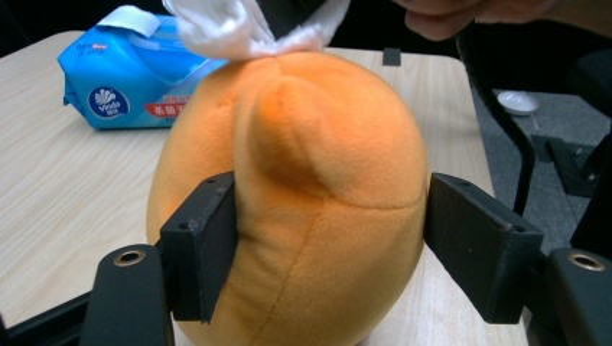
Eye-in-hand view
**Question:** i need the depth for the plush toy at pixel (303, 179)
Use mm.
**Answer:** 74

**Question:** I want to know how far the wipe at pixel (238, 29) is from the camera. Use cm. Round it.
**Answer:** 10

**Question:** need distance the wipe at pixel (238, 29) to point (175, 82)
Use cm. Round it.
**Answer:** 18

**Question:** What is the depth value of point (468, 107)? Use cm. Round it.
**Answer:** 30

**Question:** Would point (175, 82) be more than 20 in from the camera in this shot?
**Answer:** no

